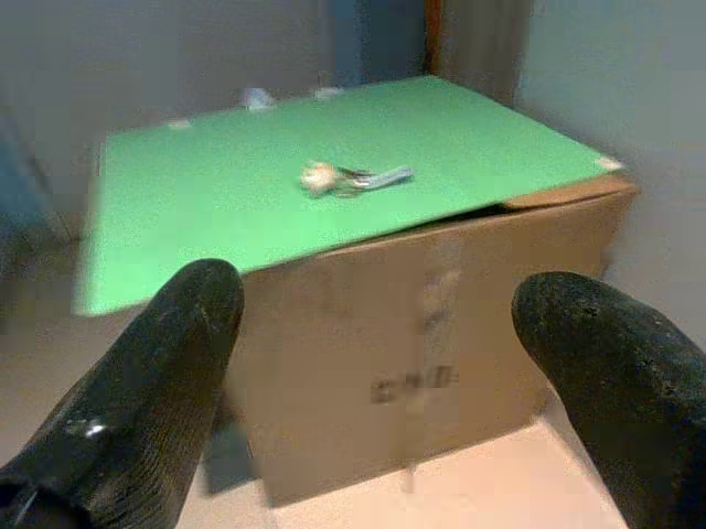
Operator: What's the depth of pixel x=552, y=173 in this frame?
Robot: 51.6 centimetres
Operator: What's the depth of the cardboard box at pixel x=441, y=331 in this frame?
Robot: 53.3 centimetres
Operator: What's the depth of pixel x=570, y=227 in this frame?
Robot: 49.8 centimetres
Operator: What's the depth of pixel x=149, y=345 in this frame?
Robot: 6.8 centimetres
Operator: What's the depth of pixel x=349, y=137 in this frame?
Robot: 61.3 centimetres
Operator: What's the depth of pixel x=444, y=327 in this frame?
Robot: 53.0 centimetres
